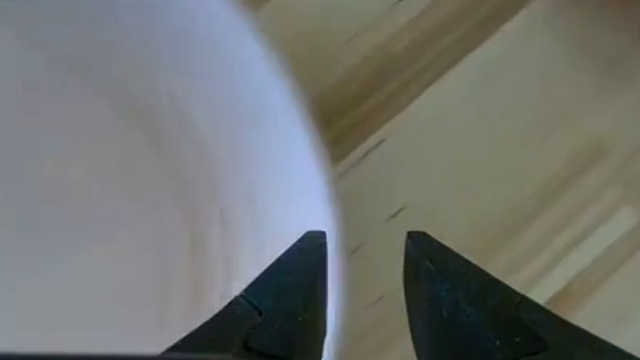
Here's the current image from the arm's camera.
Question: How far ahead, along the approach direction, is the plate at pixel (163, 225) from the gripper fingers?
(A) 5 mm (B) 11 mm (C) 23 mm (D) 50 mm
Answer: C

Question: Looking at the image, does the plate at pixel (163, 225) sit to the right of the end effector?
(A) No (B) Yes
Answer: A

